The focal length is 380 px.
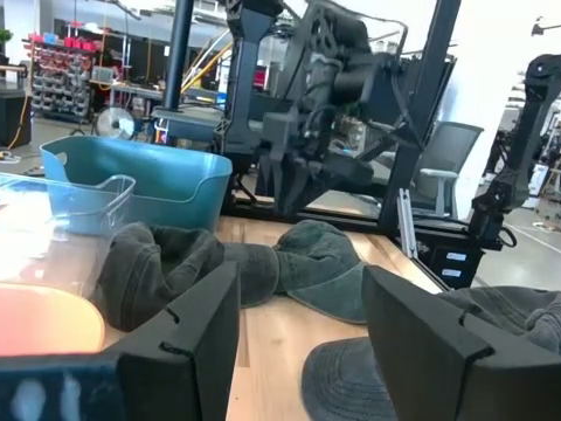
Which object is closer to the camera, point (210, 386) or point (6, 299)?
point (210, 386)

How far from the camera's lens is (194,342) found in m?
0.062

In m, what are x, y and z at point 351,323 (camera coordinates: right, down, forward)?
(0.070, 0.112, 0.375)

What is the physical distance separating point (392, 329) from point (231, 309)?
0.121 ft

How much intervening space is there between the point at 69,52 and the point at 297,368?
403.4cm

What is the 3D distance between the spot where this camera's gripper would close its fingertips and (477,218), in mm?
829

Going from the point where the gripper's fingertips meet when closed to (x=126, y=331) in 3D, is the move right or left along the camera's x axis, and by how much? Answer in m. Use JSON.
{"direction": "left", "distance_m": 0.136}

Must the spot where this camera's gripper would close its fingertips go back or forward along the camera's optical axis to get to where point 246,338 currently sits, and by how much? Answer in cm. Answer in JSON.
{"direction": "forward", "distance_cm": 21.7}

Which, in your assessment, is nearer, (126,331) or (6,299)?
(6,299)

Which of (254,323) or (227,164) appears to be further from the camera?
(227,164)

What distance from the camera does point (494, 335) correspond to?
67mm

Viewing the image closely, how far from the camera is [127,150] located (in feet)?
1.751

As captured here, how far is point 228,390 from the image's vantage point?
0.089 m

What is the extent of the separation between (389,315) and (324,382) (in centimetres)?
22.9

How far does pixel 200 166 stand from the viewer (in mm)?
536

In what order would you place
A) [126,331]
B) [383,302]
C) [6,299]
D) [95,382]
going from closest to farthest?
1. [95,382]
2. [383,302]
3. [6,299]
4. [126,331]

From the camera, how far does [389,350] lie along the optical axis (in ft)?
0.287

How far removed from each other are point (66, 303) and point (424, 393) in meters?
0.189

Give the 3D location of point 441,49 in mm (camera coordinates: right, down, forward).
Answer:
(268, -269, 637)

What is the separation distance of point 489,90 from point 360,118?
2.743 m

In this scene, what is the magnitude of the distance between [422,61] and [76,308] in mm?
650

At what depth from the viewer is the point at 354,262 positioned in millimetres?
404

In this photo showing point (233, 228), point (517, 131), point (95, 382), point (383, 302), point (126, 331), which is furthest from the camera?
point (517, 131)

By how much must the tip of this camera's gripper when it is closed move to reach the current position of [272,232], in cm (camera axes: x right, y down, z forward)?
(-1.8, 1.0, 41.4)

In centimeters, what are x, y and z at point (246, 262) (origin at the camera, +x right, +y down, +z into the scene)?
(-3.4, 5.2, 37.5)

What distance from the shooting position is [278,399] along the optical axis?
277 mm

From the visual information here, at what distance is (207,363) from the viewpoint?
0.221 ft
